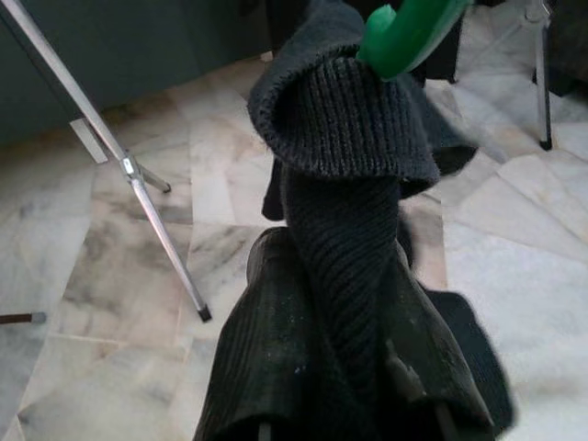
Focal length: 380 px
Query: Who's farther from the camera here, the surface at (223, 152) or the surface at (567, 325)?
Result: the surface at (223, 152)
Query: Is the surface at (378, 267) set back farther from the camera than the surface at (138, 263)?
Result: no
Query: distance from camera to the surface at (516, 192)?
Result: 101.1 cm
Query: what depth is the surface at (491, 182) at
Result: 103.8 cm
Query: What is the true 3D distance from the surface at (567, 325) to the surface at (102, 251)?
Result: 112.5 cm
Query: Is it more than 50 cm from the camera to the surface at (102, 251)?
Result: yes
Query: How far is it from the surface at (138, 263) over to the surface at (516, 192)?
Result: 102.8 cm
